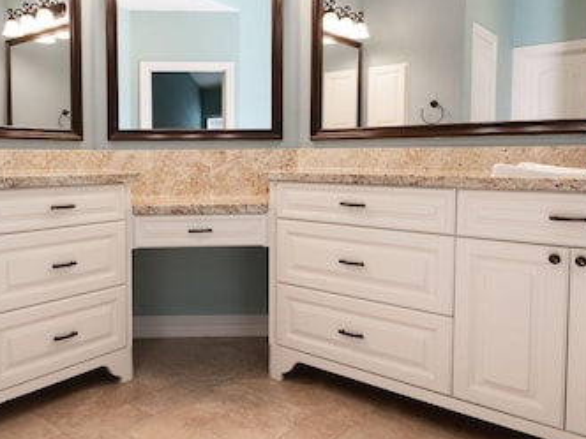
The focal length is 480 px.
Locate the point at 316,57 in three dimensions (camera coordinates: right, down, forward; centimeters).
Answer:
(11, -82, 241)

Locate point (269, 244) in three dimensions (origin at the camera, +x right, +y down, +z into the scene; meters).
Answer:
(-0.11, 0.10, 2.04)

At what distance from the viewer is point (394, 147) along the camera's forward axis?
2288mm

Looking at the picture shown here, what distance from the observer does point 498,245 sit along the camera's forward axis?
63.3 inches

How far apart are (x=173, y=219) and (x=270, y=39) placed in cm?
109

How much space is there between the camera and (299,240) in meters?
1.97

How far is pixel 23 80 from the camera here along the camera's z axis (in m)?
1.96

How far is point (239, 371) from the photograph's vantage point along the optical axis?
2155mm

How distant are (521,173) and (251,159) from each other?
1.22m

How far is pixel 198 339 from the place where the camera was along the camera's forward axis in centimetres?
251

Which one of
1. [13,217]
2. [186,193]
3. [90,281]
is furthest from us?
[186,193]

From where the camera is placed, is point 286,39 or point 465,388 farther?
point 286,39

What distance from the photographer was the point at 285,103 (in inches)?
97.5

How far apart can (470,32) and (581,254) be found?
1.04 m

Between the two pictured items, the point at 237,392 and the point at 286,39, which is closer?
the point at 237,392

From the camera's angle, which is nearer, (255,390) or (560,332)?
(560,332)

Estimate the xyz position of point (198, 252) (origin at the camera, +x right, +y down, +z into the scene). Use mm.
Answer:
(-504, 168, 2494)

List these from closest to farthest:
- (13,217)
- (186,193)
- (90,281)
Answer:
(13,217)
(90,281)
(186,193)

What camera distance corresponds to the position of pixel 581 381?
1534mm

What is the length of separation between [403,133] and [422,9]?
0.55 metres

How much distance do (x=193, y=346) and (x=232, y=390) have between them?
50 cm

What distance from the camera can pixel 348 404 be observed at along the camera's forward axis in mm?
1940

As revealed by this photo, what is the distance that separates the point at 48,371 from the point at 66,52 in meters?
1.43
